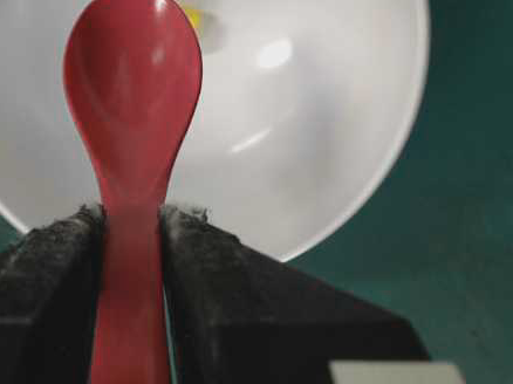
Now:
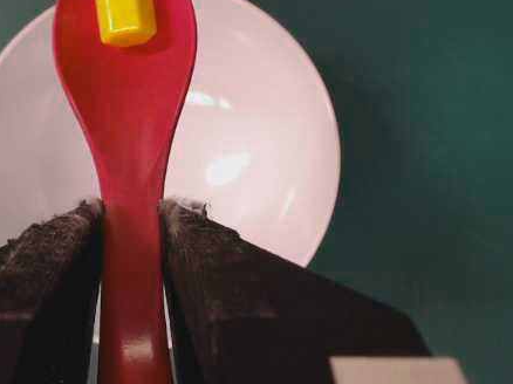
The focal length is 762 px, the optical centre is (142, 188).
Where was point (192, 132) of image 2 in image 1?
out of view
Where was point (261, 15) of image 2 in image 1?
out of view
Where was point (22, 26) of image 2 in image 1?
out of view
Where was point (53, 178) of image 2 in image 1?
out of view
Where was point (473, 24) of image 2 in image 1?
out of view
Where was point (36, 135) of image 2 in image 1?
out of view
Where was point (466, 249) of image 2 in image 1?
out of view
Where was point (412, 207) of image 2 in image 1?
out of view
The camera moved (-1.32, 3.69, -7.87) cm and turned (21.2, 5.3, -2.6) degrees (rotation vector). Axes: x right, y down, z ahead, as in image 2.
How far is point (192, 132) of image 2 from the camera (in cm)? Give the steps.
Match in image 1: out of view, so can't triangulate
Depth ≈ 36.8 cm
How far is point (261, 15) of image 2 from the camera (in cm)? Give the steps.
Match in image 1: out of view, so can't triangulate
Depth ≈ 31.7 cm
